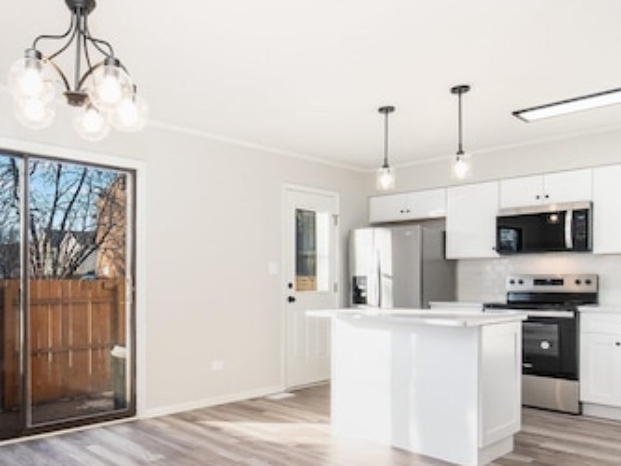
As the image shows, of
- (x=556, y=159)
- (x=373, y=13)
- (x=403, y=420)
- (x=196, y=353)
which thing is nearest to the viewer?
(x=373, y=13)

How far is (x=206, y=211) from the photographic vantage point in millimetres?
4841

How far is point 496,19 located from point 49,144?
290cm

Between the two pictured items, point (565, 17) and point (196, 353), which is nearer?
point (565, 17)

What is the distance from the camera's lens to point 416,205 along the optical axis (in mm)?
6388

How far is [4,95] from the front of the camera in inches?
138

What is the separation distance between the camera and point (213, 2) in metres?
2.65

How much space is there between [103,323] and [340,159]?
3.16 metres

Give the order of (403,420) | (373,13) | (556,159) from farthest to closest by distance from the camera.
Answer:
(556,159) > (403,420) > (373,13)

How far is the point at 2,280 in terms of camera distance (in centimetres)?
356

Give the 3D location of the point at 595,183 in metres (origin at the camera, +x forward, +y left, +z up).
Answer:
(5.34, -2.39, 0.40)

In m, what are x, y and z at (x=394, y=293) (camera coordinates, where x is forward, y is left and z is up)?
(5.89, -0.82, -0.64)

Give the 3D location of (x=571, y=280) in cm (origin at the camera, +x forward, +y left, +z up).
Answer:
(552, -231, -46)

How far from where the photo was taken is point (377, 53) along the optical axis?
3.41m

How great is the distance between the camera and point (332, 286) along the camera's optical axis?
619 cm

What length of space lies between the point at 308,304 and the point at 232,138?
1952 mm

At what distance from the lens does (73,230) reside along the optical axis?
3979 mm

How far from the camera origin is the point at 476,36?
10.7 ft

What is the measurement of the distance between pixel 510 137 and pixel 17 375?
4.69 meters

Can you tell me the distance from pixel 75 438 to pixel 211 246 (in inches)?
79.1

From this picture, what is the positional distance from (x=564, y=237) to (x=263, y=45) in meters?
3.46

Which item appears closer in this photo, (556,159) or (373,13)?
(373,13)

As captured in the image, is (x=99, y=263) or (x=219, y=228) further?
(x=219, y=228)
